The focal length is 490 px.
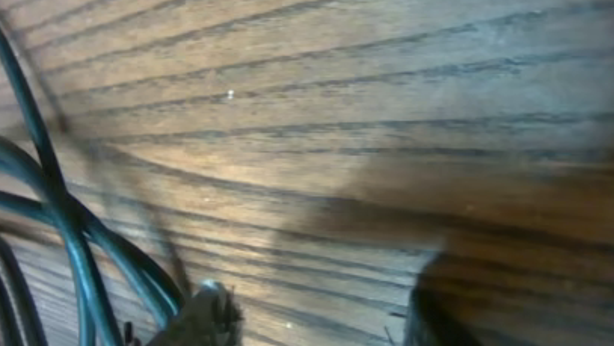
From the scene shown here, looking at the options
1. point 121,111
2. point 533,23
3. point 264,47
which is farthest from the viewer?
point 121,111

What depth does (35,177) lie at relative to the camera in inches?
5.62

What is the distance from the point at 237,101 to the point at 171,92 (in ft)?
0.07

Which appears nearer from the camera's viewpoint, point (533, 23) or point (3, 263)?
point (533, 23)

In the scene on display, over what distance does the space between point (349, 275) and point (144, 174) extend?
62 millimetres

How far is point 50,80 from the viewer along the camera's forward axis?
0.14 metres

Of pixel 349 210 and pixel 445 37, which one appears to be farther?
pixel 349 210

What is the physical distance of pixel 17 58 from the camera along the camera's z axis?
14.6 cm

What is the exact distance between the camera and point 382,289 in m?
0.10

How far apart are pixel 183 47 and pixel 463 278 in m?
0.08

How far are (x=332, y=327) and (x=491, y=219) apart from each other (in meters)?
0.05

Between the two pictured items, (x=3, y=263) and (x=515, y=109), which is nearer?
(x=515, y=109)

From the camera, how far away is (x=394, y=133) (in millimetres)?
88

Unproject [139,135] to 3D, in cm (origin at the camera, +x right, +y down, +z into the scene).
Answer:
(-4.3, -1.0, 12.7)

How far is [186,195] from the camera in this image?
0.410 ft

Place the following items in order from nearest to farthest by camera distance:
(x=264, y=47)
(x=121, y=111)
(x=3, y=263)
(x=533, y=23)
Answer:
1. (x=533, y=23)
2. (x=264, y=47)
3. (x=121, y=111)
4. (x=3, y=263)

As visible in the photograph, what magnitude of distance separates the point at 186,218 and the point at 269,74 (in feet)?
0.16

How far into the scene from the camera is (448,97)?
8.1 centimetres

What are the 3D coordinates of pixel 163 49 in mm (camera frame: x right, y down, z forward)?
(-33, -29, 112)

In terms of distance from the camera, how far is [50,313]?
0.607ft

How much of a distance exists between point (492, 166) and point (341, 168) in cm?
2.9

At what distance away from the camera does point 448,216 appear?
8.8cm

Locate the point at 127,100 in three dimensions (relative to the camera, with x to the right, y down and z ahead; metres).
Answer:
(-0.046, -0.019, 0.125)
